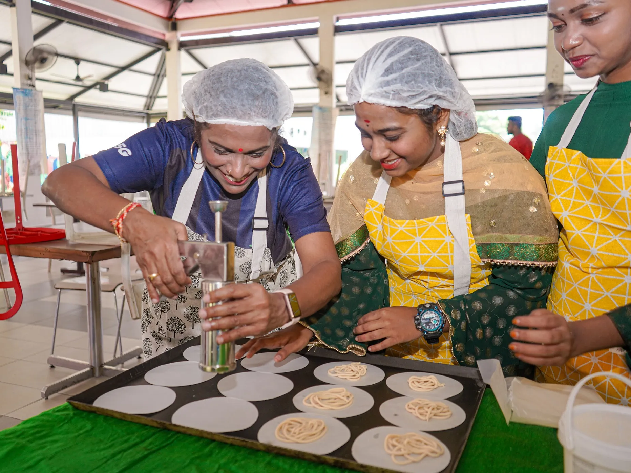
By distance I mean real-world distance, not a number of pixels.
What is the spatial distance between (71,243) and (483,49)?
26.1 ft

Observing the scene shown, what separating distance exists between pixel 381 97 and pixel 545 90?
7.36 metres

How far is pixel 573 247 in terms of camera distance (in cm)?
143

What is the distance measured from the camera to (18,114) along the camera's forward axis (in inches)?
291

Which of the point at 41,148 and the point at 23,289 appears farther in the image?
the point at 41,148

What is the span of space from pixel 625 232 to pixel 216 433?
3.74 feet

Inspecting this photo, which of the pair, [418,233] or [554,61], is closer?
[418,233]

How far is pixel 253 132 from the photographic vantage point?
1.48 metres

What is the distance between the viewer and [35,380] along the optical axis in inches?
132

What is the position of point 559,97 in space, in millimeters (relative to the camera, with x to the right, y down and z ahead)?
(3662, -2095, 7667)

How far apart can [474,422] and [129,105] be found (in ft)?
40.6

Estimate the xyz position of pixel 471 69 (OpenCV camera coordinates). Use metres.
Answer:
(2.86, -3.05, 9.29)

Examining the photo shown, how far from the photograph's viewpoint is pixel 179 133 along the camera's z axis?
1.68 metres

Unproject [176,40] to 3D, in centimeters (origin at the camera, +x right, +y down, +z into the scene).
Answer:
(-289, -409, 1050)

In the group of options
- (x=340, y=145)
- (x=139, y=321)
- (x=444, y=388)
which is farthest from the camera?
(x=340, y=145)

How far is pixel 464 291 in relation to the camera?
5.24 feet

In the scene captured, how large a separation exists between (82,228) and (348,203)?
4.19 metres

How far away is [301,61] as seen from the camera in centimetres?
1016

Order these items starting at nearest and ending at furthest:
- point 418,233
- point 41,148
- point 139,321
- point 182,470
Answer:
1. point 182,470
2. point 418,233
3. point 139,321
4. point 41,148

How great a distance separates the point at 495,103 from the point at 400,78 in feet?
31.1

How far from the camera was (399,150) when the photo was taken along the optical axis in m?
1.47

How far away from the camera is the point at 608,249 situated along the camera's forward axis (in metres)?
1.36

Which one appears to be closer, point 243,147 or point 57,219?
point 243,147
